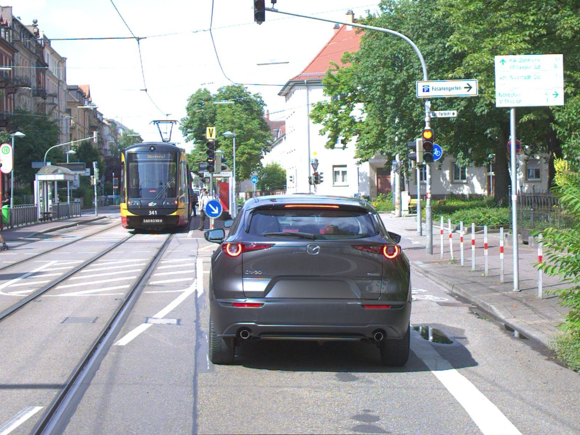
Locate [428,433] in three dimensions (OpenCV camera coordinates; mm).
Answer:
(891, 1385, 8021)

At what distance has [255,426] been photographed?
8.21 m

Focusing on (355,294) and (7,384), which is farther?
(355,294)

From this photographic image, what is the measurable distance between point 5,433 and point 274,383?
2885 mm

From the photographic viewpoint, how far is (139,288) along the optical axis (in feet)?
64.1

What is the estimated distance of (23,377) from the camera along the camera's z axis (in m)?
10.3

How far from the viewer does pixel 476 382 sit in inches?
414

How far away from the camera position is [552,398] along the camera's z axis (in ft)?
32.1

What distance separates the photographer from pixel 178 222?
4768 cm

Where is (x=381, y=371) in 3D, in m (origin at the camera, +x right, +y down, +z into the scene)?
(0.80, 1.33, 10.85)

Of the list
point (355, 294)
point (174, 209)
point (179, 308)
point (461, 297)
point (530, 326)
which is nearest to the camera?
point (355, 294)

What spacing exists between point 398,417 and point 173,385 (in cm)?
210

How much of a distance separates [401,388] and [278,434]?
2142mm

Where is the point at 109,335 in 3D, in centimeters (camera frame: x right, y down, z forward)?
(-193, 126, 1327)

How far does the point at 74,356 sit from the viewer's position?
11.5 meters

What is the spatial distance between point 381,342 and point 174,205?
36.3 m

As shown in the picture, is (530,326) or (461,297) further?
(461,297)

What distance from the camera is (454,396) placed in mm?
9573

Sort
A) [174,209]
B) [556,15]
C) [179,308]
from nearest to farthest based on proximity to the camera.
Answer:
[179,308] < [556,15] < [174,209]

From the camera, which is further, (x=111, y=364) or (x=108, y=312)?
(x=108, y=312)

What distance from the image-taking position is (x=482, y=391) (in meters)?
9.99

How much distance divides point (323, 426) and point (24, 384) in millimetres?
2936

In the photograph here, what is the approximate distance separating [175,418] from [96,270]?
16297mm
